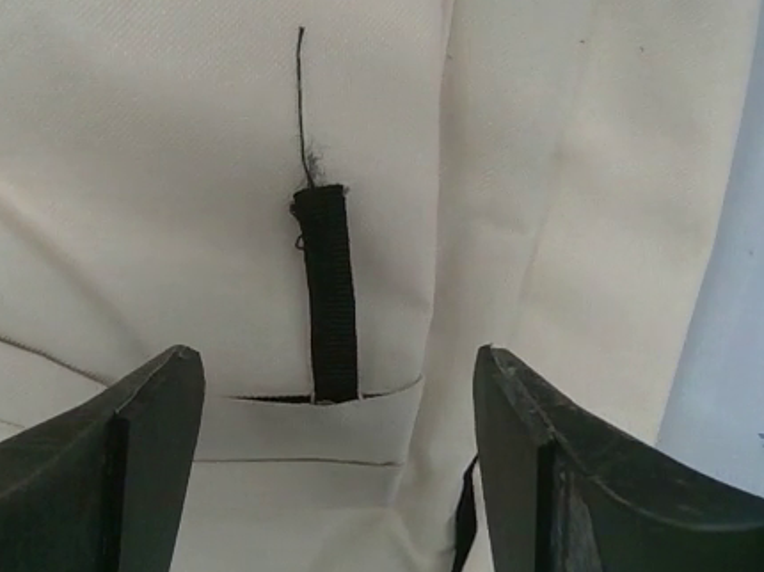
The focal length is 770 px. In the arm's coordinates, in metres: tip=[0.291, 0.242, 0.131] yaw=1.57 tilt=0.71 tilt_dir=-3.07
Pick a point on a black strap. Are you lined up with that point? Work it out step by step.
Black strap: at (318, 210)
Spot straight below the gripper: (346, 326)
Gap right in the image: about -0.006 m
Gap up in the image: about 0.027 m
Image right, in the arm's axes = (cos(yaw), sin(yaw)) = (cos(1.57), sin(1.57)) = (0.001, 1.000)
Image up, in the arm's axes = (-sin(yaw), cos(yaw)) = (-1.000, 0.001)
Move = gap right * image right + gap up * image up = -0.006 * (0.001, 1.000) + 0.027 * (-1.000, 0.001) = (-0.027, -0.006) m
Target = tip + move = (0.291, 0.242) + (-0.027, -0.006) = (0.264, 0.236) m
Distance to move = sqrt((-0.027)^2 + (-0.006)^2) = 0.028 m
Lined up (within 0.02 m)? 0.028 >= 0.02, so no
